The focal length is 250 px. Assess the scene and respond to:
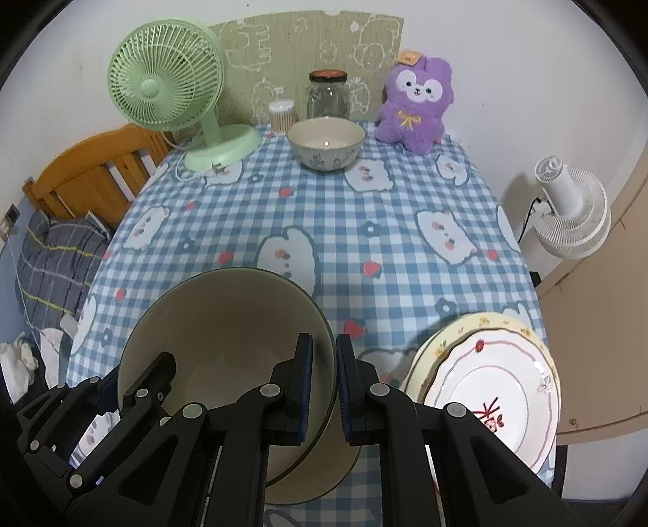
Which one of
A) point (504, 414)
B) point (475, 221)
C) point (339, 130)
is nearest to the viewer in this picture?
point (504, 414)

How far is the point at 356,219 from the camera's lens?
343mm

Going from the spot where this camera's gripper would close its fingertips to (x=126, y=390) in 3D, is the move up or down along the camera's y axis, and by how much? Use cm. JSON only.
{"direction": "down", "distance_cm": 2.8}

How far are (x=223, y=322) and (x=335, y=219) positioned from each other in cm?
23.7

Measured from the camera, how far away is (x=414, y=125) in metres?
0.39

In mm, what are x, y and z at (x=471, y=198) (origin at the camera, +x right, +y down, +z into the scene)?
(266, -142, 372)

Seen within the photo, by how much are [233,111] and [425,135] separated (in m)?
0.44

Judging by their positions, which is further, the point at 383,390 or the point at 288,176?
the point at 288,176

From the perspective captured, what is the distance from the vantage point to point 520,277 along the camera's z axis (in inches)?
11.32

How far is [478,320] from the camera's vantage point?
0.718 ft

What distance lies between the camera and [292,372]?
8.5 centimetres

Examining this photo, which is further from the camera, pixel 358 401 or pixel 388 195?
pixel 388 195

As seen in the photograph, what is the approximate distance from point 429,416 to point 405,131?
489mm

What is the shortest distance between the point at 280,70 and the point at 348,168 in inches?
11.29

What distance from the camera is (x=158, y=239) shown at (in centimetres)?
33.5

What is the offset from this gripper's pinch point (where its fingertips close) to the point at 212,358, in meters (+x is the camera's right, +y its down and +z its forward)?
(-0.075, 0.017, 0.020)

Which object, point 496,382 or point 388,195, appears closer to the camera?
point 496,382

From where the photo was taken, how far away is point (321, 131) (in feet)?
1.27

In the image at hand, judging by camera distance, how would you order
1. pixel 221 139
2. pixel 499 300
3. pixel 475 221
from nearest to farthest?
pixel 499 300 < pixel 475 221 < pixel 221 139

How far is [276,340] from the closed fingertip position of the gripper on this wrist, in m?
0.03

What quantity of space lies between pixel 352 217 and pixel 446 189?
0.19 m

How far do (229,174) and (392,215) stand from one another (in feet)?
0.97

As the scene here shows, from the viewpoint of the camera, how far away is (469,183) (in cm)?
38.3

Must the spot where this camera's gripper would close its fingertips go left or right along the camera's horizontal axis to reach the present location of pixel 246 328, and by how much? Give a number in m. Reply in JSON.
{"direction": "left", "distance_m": 0.049}

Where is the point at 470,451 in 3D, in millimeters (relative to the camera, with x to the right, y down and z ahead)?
(39, 46, 45)

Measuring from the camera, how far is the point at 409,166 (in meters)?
0.41

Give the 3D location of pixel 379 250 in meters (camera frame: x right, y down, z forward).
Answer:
(0.074, -0.035, 0.315)
